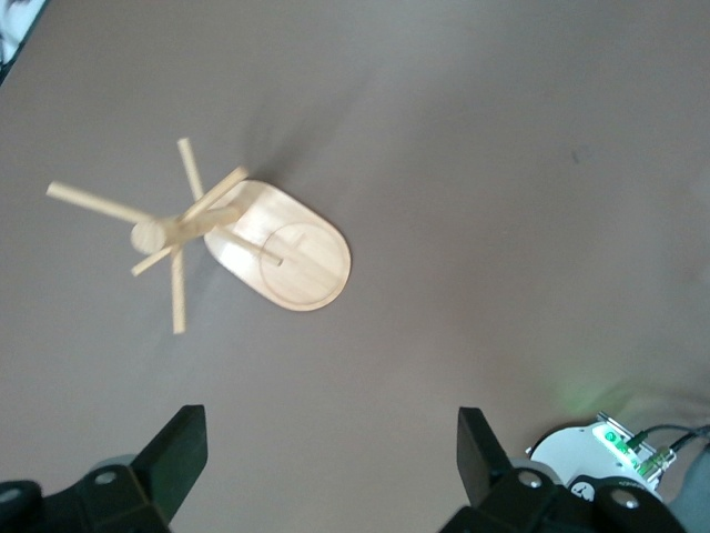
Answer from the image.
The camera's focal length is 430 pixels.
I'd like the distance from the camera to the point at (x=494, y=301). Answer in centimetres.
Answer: 65.7 cm
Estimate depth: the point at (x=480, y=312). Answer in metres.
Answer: 0.659 m
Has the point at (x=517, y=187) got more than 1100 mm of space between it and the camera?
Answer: no
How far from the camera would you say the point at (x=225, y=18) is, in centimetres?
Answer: 55.9 cm
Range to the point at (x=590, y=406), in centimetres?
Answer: 70.2 cm
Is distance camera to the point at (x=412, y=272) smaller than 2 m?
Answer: yes
